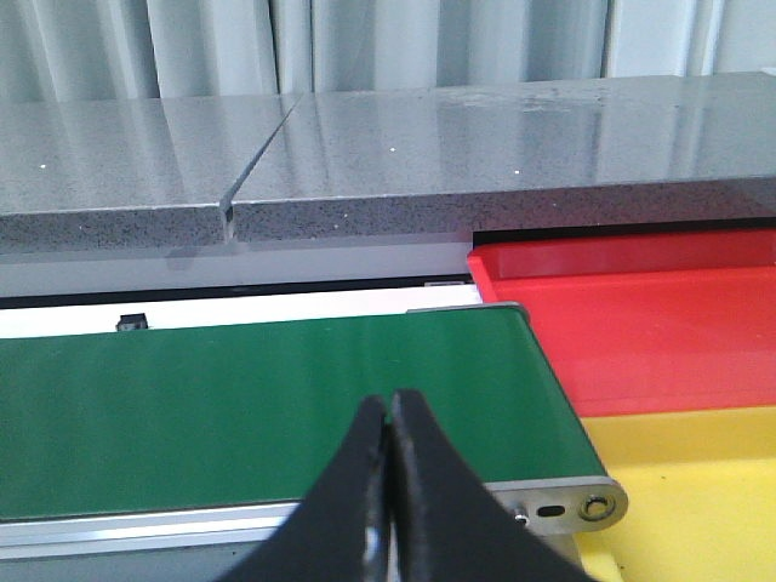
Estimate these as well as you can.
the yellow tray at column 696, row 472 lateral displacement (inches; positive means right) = +6.6
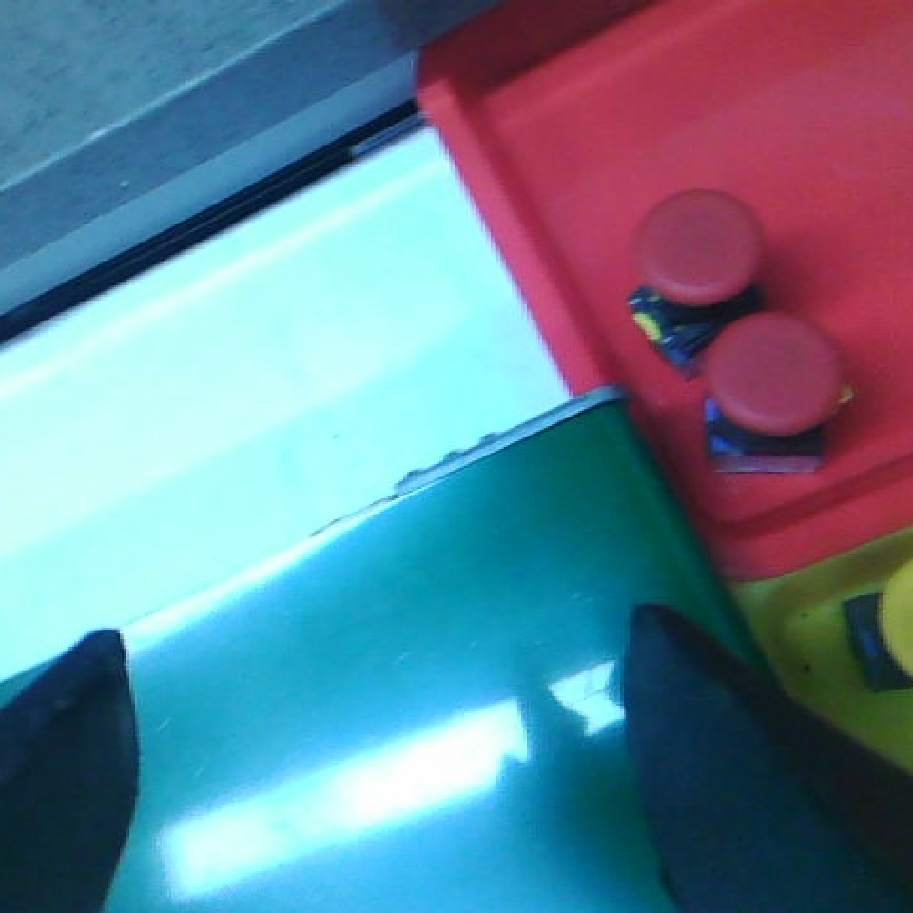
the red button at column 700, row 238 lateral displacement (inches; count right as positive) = +3.9
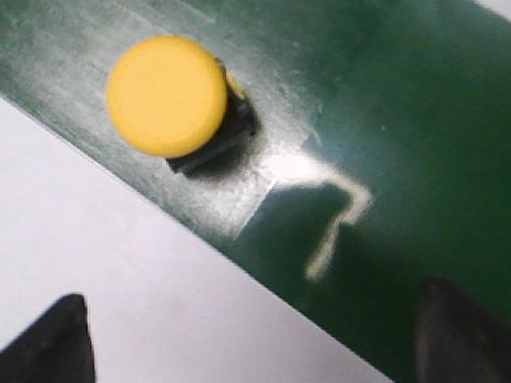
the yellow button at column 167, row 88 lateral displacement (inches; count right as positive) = -1.0
